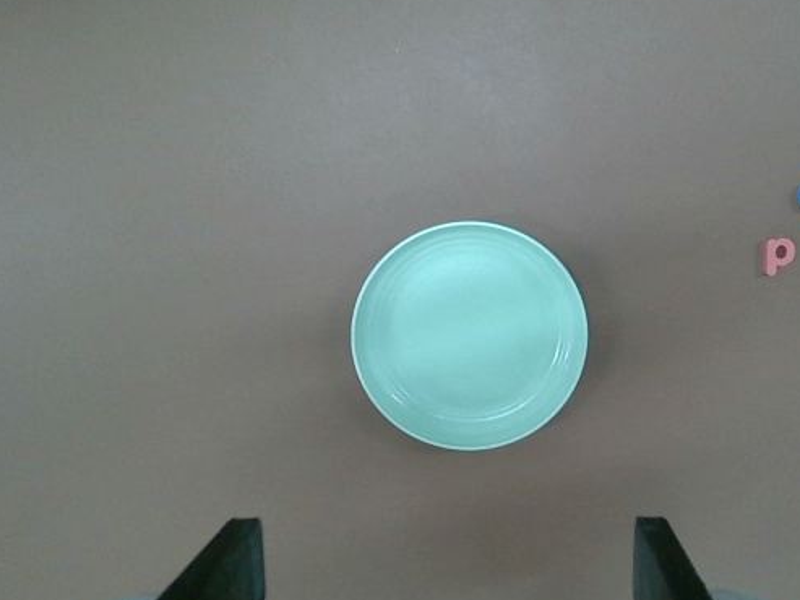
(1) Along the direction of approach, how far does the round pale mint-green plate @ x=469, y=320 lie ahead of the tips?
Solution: 384 mm
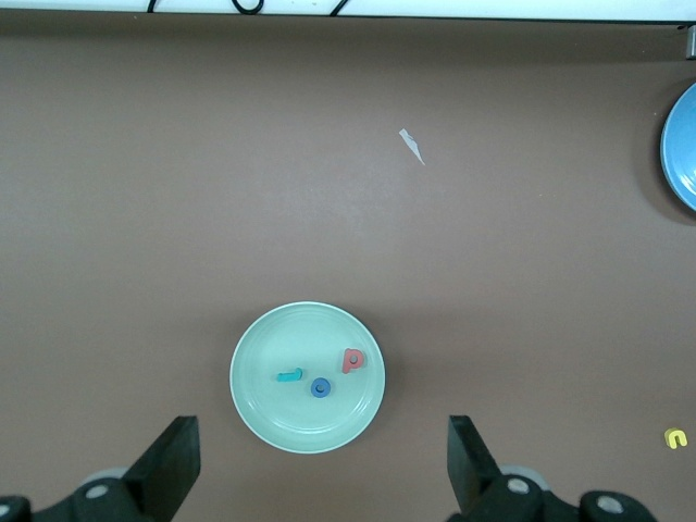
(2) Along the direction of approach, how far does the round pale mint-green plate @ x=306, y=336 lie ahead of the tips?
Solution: 389 mm
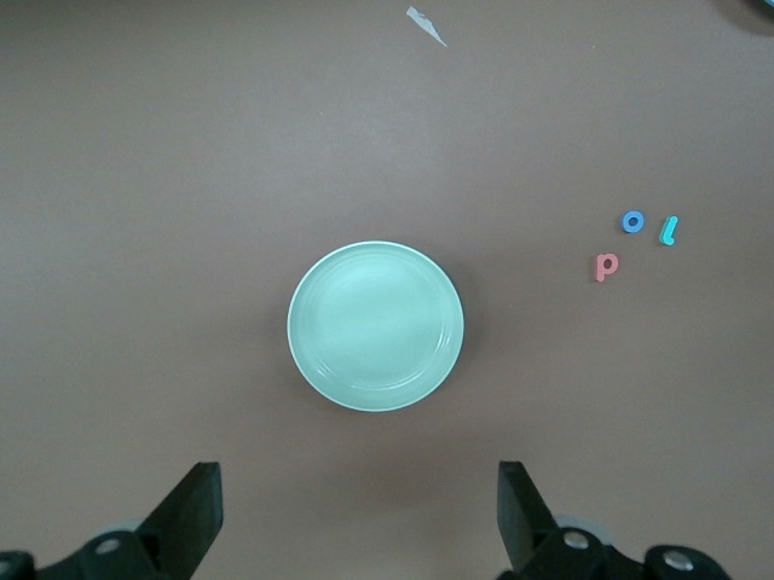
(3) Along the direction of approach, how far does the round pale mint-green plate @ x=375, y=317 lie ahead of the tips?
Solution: 384 mm
